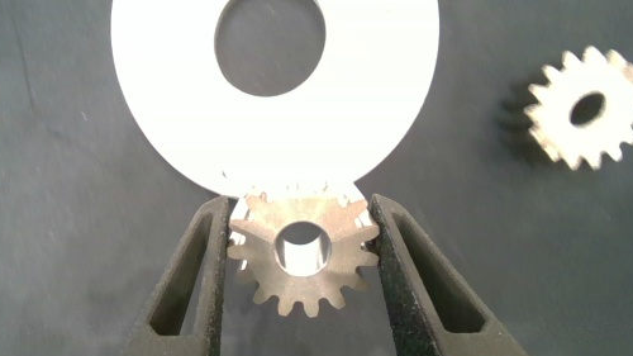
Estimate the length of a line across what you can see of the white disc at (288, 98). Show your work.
Real size ≈ 13.0 cm
Endpoints: (125, 98), (424, 98)
Apparent size = 424 − 125 = 299 px
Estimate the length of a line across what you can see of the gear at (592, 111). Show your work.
Real size ≈ 3.9 cm
Endpoints: (550, 66), (621, 142)
Apparent size = √((621 − 550)² + (142 − 66)²) = 104 px
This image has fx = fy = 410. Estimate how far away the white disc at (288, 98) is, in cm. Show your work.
Distance = focal length × real size ÷ apparent size = 410 × 13.0 ÷ 299 = 17.8 cm
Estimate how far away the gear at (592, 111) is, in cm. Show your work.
Distance = focal length × real size ÷ apparent size = 410 × 3.9 ÷ 104 = 15.4 cm
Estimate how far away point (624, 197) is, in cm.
18.2
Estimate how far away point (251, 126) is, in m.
0.18
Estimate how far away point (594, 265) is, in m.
0.19
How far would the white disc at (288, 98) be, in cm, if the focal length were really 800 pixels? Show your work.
Distance = focal length × real size ÷ apparent size = 800 × 13.0 ÷ 299 = 34.8 cm
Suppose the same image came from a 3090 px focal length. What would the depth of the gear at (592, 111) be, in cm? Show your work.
Distance = focal length × real size ÷ apparent size = 3090 × 3.9 ÷ 104 = 115.9 cm
